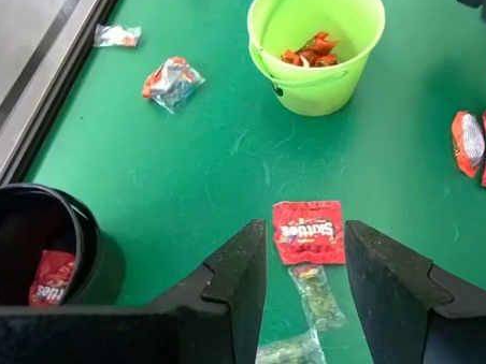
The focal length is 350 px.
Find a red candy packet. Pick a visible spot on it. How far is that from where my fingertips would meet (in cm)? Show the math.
Where the fingertips would meet: pixel (307, 234), depth ≈ 11.0 cm
Red candy packet: pixel (309, 224), depth ≈ 39.4 cm
Forward = object depth - fingertip depth = 39.4 - 11.0 = 28.4 cm
Right of the fingertips ≈ 2.8 cm
Down from the fingertips ≈ 3.8 cm
Distance = √(forward² + right² + down²) = √(28.4² + 2.8² + 3.8²) = 28.8 cm
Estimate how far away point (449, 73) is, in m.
0.463
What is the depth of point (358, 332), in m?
0.355
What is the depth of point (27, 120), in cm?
47.5
